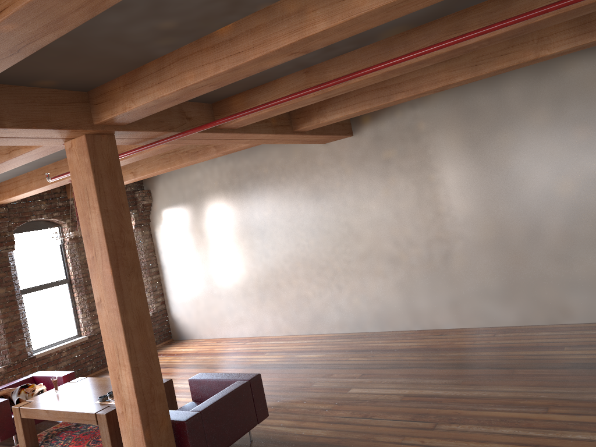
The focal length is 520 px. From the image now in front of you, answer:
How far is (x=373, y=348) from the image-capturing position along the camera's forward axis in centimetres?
726

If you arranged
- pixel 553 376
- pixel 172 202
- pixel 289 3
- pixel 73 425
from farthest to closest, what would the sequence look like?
pixel 172 202 > pixel 73 425 > pixel 553 376 > pixel 289 3

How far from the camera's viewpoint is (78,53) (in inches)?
128

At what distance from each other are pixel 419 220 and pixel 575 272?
2118 mm

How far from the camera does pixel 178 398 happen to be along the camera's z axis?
6.83 metres

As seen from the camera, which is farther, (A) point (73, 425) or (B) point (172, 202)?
(B) point (172, 202)

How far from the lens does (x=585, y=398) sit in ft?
15.0

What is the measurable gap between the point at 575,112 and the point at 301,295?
4.97m

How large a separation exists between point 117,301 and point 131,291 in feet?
0.49

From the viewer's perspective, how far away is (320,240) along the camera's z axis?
8512 mm

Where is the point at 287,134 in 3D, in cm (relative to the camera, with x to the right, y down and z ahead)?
(-13, -81, 644)

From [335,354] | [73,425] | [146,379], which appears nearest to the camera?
[146,379]

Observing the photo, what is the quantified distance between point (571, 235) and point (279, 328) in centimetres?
494

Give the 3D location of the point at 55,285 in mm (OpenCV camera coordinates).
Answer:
(-4186, 1478, 8882)

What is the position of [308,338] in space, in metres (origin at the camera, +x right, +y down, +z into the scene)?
(0.17, 2.30, 8.56)

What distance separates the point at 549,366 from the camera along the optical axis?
542 centimetres

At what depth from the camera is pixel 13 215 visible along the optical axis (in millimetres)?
8302

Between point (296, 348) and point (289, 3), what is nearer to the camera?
point (289, 3)

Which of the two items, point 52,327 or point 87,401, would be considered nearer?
point 87,401

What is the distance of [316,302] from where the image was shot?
341 inches

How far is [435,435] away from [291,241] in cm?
473

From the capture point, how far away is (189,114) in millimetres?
5005

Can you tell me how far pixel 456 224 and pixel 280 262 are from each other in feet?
10.3
